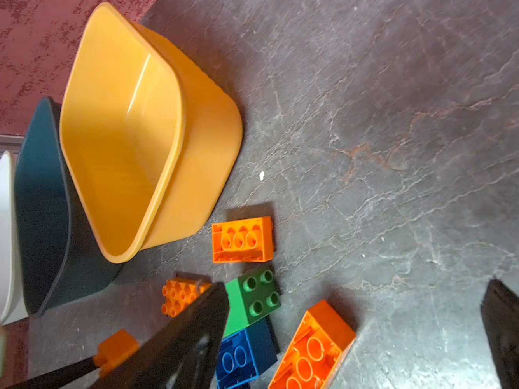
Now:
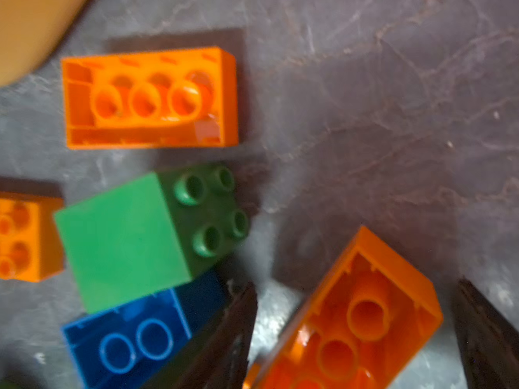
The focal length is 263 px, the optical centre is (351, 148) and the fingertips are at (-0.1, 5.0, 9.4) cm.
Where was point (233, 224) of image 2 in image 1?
[269, 300]
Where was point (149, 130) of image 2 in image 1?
[240, 253]
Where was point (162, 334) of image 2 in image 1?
[243, 354]
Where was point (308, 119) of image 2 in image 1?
[302, 243]
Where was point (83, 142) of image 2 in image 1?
[218, 259]
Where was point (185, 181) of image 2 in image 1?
[247, 280]
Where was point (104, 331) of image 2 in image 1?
[224, 351]
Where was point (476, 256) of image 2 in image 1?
[385, 322]
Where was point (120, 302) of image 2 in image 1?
[227, 336]
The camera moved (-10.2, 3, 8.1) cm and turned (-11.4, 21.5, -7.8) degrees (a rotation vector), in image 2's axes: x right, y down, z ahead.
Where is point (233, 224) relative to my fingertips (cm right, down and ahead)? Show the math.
Same point in image 1: (269, 300)
Lens distortion: small
Corrected for the turn = (269, 300) rotated by (11.4, -21.5, 7.8) degrees = (134, 241)
Disparity in x = 134 - 233 = -99 px
Pixels from centre = 134 - 351 = -217 px
Depth = (focal length * move right - pixels from centre * move ahead) / disparity = (263 * (-10.2) - (-217) * 8.1) / (-99) = (-2682.6 - (-1757.7)) / (-99) = -924.9 / (-99) = 9.3 cm
Right of the camera ≈ -4.2 cm
Down from the camera ≈ 2.5 cm
Offset = (right, down, depth) - fingertips = (-4.2, 2.5, 9.3) - (-0.1, 5.0, 9.4) = (-4.1, -2.5, -0.1) cm
Between the fingers? no
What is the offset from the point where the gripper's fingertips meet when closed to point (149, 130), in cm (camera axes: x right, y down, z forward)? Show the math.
Same point in image 1: (240, 253)
Lens distortion: small, but non-square pixels can throw off triangulation
Estimated depth ≈ 10.0 cm
Right of the camera = (x - centre x) * depth / focal length = (149 - 351) * 10.0 / 263 = -7.7 cm
Down from the camera = (y - centre y) * depth / focal length = (130 - 148) * 10.0 / 263 = -0.7 cm
Offset = (right, down, depth) - fingertips = (-7.7, -0.7, 10.0) - (-0.1, 5.0, 9.4) = (-7.6, -5.7, 0.6) cm
Between the fingers? no
